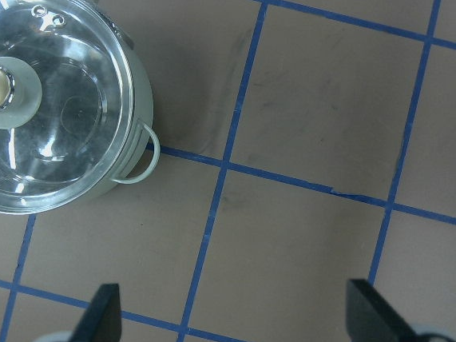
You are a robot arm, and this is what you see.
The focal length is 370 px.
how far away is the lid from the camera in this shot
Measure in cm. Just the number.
36.1

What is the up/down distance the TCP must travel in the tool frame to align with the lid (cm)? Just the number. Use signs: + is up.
10.6

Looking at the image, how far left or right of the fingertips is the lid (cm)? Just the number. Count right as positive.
-17.2

